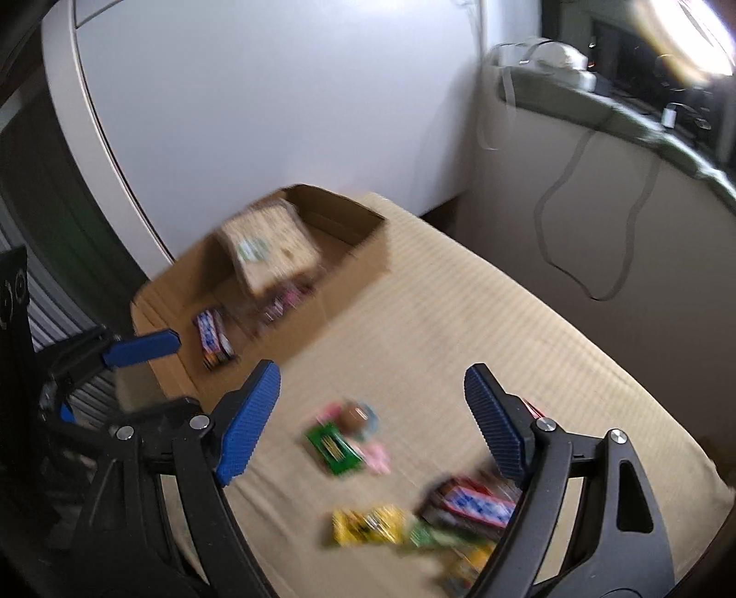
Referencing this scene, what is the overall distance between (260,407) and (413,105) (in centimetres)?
47.4

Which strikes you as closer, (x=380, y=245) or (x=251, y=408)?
(x=251, y=408)

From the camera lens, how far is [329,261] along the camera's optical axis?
0.323 m

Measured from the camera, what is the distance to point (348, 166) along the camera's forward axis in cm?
39.9

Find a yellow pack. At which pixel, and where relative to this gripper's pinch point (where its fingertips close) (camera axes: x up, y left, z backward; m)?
(368,526), offset (-0.128, 0.004, -0.018)

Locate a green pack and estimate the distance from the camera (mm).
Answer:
(333, 449), 187 mm

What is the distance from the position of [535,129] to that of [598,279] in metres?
0.319

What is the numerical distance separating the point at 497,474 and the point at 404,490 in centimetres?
7.1

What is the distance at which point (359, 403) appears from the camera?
221 mm

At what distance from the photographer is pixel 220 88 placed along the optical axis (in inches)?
8.50

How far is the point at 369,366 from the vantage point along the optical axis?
0.243 metres

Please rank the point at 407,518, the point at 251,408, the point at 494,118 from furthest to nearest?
1. the point at 494,118
2. the point at 407,518
3. the point at 251,408

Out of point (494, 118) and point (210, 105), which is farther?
point (494, 118)

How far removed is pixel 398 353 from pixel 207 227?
27.8 cm

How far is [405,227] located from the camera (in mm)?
356

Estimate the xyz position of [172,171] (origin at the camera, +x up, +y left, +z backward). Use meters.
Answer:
(0.134, 0.223, -0.238)

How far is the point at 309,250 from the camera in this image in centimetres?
27.3

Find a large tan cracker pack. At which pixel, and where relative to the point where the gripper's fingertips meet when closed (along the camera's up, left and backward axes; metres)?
(269, 245), offset (0.082, 0.104, -0.141)

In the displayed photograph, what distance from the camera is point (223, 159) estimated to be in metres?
0.274

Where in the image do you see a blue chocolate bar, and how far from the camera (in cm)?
(212,338), 24.0 cm

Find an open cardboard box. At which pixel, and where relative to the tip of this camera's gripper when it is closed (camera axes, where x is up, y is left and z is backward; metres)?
(359, 262), offset (0.062, 0.012, -0.122)

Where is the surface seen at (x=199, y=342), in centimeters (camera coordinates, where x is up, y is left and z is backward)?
(-5.5, 18.6, -26.2)
